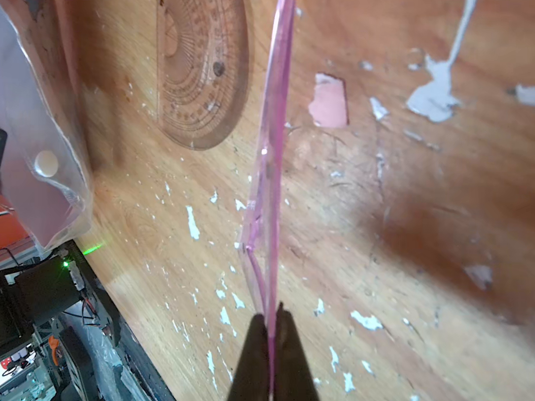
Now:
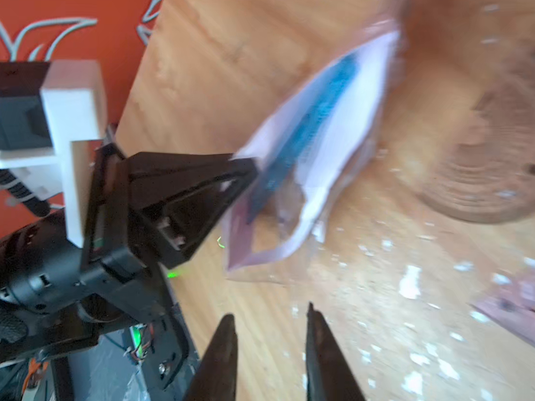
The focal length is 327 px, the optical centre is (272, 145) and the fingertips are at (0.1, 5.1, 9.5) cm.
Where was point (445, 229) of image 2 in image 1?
[192, 161]
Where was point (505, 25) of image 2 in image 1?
out of view
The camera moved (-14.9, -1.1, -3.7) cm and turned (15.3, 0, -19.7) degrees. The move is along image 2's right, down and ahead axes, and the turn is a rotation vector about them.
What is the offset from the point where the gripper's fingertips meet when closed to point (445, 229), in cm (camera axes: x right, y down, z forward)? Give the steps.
Match in image 1: (192, 161)
Lens distortion: small
With the camera's turn undone = (192, 161) rotated by (-15.3, 0, 19.7) degrees = (173, 220)
Disparity in x = 173 - 445 = -272 px
Pixels from centre = 173 - 272 = -99 px
Depth = (focal length · move right - pixels from centre · move ahead) / disparity = (327 · (-14.9) - (-99) · (-3.7)) / (-272) = (-4872.3 - 366.3) / (-272) = -5238.6 / (-272) = 19.3 cm
Right of the camera ≈ 10.3 cm
Down from the camera ≈ 4.6 cm
From the fingertips = (right, down, depth) - fingertips = (10.3, 4.6, 19.3) - (0.1, 5.1, 9.5) = (10.2, -0.5, 9.8) cm
Would closing now pinch that exact spot? no
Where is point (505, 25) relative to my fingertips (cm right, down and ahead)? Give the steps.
Match in image 1: out of view, so can't triangulate
Depth by eye ≈ 18.2 cm
Right of the camera ≈ 13.0 cm
Down from the camera ≈ -6.2 cm
From the fingertips = (right, down, depth) - fingertips = (13.0, -6.2, 18.2) - (0.1, 5.1, 9.5) = (12.9, -11.3, 8.7) cm
Would closing now pinch that exact spot? no
